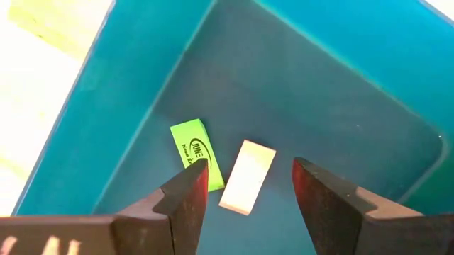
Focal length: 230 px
Q1. Please report the distance between the lens and the green eraser at (193, 150).
A1. Looks like 144 mm.

Q2. Depth of the dark blue bin from the viewer?
A2. 140 mm.

Q3. What gripper opening do I need for the pale eraser at (247, 178)?
A3. Looks like 21 mm.

